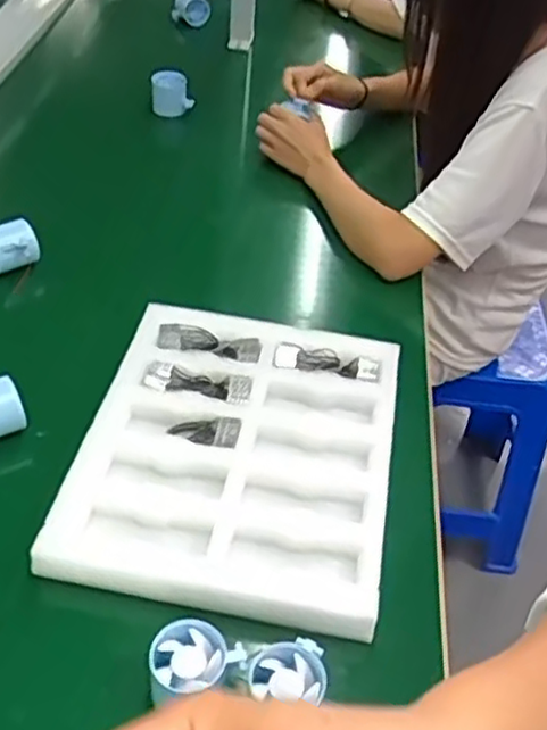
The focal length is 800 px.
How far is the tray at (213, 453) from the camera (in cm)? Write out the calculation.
Edge pixels: (36, 534), (379, 598)
True size ≈ 32.4 cm
Apparent size = √((379 - 36)² + (598 - 534)²) = 349 px
Depth = focal length × true size / apparent size = 800 × 32.4 / 349 = 74.3 cm
